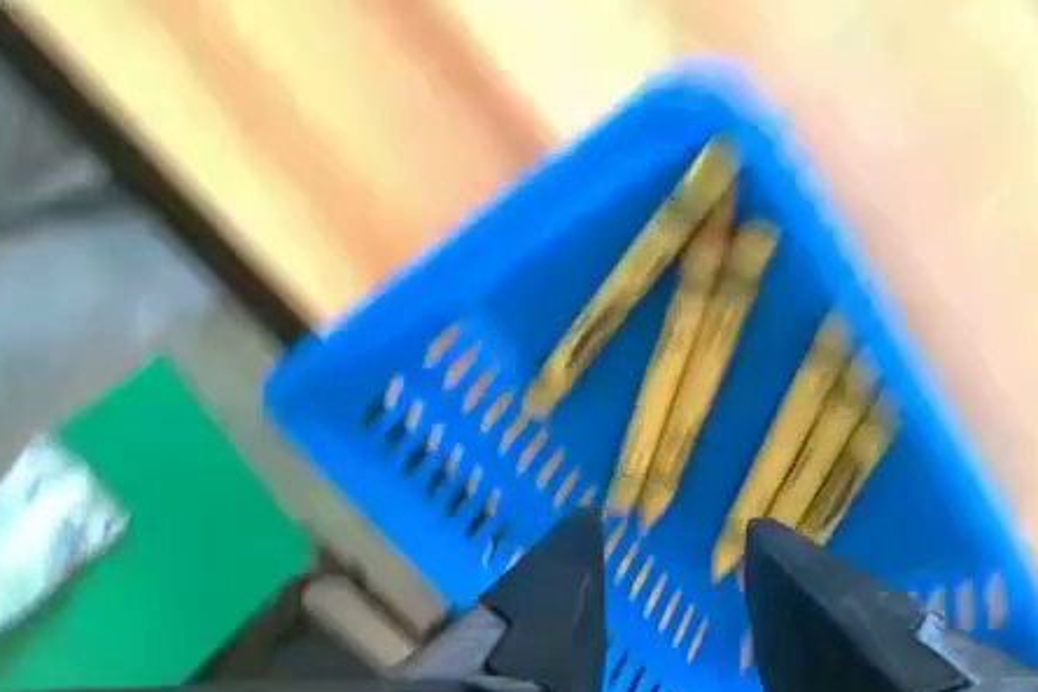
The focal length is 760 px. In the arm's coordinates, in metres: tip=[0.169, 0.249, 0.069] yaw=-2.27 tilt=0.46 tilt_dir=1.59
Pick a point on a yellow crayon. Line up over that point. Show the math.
Yellow crayon: at (752, 250)
Spot straight below the gripper: (792, 305)
Error right in the picture ≈ -0.010 m
Error up in the picture ≈ 0.013 m
Picture right, in the arm's axes = (cos(yaw), sin(yaw)) = (cos(-2.27), sin(-2.27)) = (-0.644, -0.765)
Picture up, in the arm's axes = (-sin(yaw), cos(yaw)) = (0.765, -0.644)
Move = error right × picture right + error up × picture up = -0.010 × (-0.644, -0.765) + 0.013 × (0.765, -0.644) = (0.016, -0.001) m
Goal = tip + move = (0.169, 0.249) + (0.016, -0.001) = (0.185, 0.248) m
Length of the move = √(0.016² + (-0.001)²) = 0.016 m
Lined up to begin with (within 0.02 m)? 0.016 < 0.02, so yes
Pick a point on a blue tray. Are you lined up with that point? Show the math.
Blue tray: at (393, 392)
Spot straight below the gripper: (792, 305)
Error right in the picture ≈ -0.084 m
Error up in the picture ≈ -0.023 m
Picture right, in the arm's axes = (cos(yaw), sin(yaw)) = (cos(-2.27), sin(-2.27)) = (-0.644, -0.765)
Picture up, in the arm's axes = (-sin(yaw), cos(yaw)) = (0.765, -0.644)
Move = error right × picture right + error up × picture up = -0.084 × (-0.644, -0.765) + (-0.023) × (0.765, -0.644) = (0.037, 0.079) m
Goal = tip + move = (0.169, 0.249) + (0.037, 0.079) = (0.206, 0.328) m
Length of the move = √(0.037² + 0.079²) = 0.087 m
Lined up (within 0.02 m)? 0.087 ≥ 0.02, so no
